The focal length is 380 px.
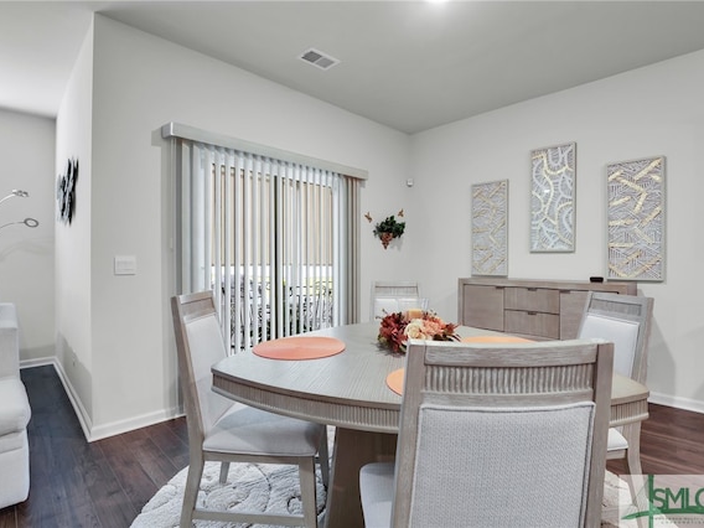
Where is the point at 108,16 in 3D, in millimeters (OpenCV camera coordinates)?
(-1581, -1604, 2438)

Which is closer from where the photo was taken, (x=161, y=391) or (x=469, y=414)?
(x=469, y=414)

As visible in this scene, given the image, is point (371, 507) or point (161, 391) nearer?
point (371, 507)

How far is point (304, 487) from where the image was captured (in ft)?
4.40

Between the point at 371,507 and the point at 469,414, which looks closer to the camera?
the point at 469,414

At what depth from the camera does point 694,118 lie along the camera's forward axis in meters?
2.89

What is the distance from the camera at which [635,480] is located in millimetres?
1534

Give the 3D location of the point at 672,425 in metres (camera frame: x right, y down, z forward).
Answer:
(2.20, 1.11, 2.61)

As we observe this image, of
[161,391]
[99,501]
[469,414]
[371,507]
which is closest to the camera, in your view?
[469,414]

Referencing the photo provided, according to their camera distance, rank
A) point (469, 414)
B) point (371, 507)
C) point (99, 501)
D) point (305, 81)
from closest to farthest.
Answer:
point (469, 414) → point (371, 507) → point (99, 501) → point (305, 81)

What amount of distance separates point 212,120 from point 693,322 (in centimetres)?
400

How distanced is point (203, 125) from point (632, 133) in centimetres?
348

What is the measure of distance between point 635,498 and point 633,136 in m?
2.78

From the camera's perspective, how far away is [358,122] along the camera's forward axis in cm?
415

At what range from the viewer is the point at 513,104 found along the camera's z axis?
12.6 feet

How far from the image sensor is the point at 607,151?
328cm

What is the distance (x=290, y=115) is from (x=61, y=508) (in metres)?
3.14

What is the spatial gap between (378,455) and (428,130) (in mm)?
3996

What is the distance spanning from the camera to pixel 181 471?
6.51ft

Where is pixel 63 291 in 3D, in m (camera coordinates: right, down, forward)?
(-2.63, 0.25, 3.43)

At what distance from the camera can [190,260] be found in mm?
2769

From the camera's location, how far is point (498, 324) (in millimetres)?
3571

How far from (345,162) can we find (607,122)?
240 cm
